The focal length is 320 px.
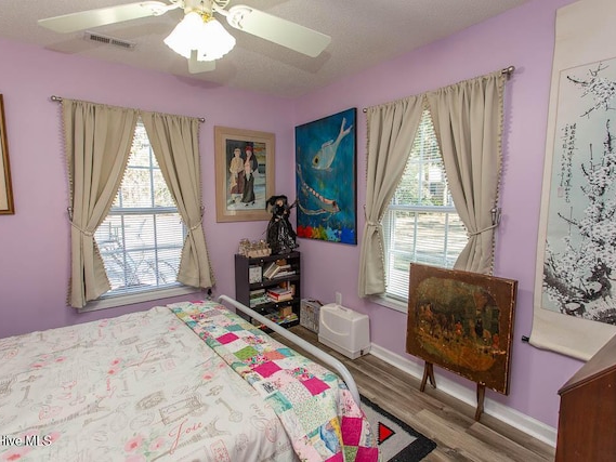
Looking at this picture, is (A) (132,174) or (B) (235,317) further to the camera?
(A) (132,174)

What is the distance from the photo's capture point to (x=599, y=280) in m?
1.70

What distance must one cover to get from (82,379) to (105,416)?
0.35 m

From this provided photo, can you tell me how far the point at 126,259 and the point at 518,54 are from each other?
328cm

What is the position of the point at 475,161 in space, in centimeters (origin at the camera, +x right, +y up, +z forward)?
(108, 45, 208)

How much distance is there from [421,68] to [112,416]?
2.80m

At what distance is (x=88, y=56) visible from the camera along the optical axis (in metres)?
2.44

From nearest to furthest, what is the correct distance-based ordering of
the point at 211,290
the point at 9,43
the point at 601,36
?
1. the point at 601,36
2. the point at 9,43
3. the point at 211,290

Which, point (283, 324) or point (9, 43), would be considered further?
point (283, 324)

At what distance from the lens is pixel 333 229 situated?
3214 millimetres

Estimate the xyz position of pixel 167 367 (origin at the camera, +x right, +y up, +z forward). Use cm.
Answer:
(-69, -67, 152)

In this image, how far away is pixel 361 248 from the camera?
9.59 feet

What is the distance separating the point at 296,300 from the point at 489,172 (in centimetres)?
235

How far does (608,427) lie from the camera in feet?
3.39

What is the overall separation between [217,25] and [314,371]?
1575 millimetres

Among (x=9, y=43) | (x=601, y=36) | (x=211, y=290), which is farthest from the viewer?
(x=211, y=290)

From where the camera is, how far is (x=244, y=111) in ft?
10.8

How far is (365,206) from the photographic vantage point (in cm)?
285

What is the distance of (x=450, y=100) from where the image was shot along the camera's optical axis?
2.21 metres

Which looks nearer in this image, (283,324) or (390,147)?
(390,147)

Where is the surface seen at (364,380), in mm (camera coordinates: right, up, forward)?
(444, -1187, 2534)

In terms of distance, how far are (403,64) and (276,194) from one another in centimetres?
180

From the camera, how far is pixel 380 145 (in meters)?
2.65
